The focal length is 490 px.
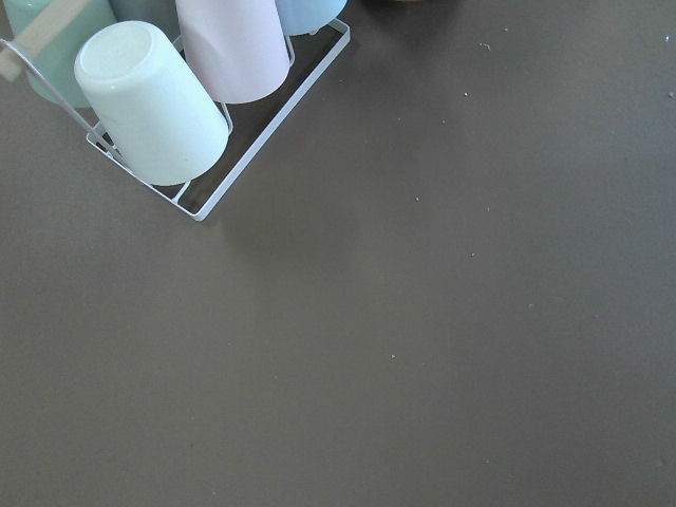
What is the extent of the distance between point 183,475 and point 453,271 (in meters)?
0.26

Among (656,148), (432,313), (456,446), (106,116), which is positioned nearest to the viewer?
(106,116)

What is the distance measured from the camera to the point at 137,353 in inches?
15.65

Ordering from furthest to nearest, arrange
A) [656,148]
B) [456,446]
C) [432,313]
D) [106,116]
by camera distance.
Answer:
[656,148] → [432,313] → [456,446] → [106,116]

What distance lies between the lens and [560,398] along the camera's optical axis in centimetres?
37.3

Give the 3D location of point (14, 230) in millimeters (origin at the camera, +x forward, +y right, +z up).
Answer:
(432, -286, 23)

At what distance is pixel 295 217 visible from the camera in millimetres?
422

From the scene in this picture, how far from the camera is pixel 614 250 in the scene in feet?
1.31

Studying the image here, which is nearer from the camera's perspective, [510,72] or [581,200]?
[581,200]

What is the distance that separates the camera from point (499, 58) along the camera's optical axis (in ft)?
1.49

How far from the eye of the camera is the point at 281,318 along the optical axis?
39.9cm

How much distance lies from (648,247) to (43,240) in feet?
1.68

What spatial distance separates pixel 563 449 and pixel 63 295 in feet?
1.36

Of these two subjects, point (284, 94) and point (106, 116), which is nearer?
point (106, 116)

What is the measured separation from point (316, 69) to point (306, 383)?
0.28 meters

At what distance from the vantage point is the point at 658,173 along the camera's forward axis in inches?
16.39

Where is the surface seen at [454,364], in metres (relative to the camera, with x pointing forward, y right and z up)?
(0.383, 0.091, -0.085)

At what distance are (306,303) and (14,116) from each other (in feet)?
1.10

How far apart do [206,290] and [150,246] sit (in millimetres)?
65

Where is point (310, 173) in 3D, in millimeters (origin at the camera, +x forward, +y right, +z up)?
(432, -25, 73)

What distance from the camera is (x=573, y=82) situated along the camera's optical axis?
44.3 cm

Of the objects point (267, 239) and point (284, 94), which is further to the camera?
point (284, 94)

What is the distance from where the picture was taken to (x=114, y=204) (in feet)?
1.42
